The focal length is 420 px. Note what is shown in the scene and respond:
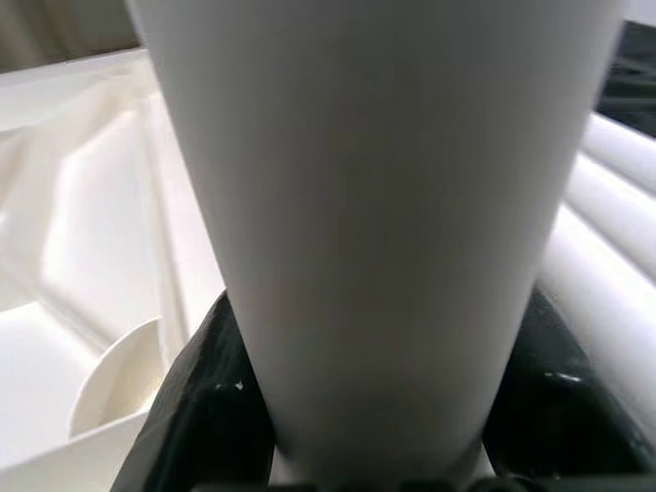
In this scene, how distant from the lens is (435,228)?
0.050 meters

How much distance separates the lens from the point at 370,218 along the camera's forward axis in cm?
4.9

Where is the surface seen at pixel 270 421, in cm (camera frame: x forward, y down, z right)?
(6.2, 2.7, -0.9)

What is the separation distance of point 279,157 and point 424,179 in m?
0.016

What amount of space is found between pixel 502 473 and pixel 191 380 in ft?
0.157

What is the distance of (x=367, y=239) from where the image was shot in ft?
0.164

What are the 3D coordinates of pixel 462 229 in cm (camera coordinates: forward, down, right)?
(5.0, -0.1, 1.6)

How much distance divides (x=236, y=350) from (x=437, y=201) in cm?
3.6

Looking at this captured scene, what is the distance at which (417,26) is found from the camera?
0.127ft

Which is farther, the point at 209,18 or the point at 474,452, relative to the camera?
the point at 474,452

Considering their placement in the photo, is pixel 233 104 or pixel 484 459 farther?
pixel 484 459

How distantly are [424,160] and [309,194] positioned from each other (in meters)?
0.013

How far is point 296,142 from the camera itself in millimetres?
45

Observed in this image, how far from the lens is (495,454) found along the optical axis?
0.203ft

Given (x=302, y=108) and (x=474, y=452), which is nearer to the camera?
(x=302, y=108)

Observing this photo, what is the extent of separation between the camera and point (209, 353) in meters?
0.061

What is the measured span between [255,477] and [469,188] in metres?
0.052

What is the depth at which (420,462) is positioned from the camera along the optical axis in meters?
0.060

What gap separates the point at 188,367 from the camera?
0.061m

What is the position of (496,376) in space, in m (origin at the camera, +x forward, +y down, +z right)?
(0.057, 0.019, 0.023)

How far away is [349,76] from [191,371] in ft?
0.148
